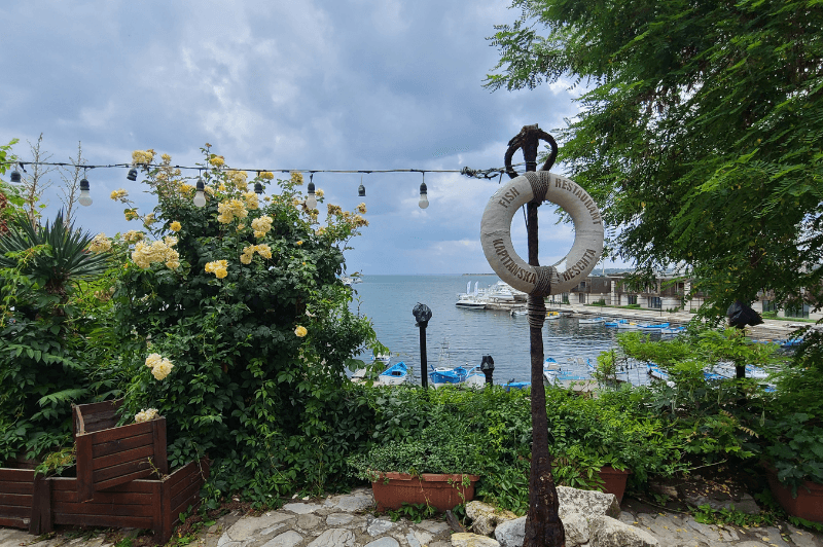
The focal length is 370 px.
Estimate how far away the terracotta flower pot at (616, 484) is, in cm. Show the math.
Edges: (628, 470), (618, 504)
Physical size ≈ 22.6 cm
Size in the image = sqrt((628 - 618)^2 + (504 - 470)^2) = 35 px
Depth = focal length * physical size / size in the image = 370 * 22.6 / 35 = 238.9 cm
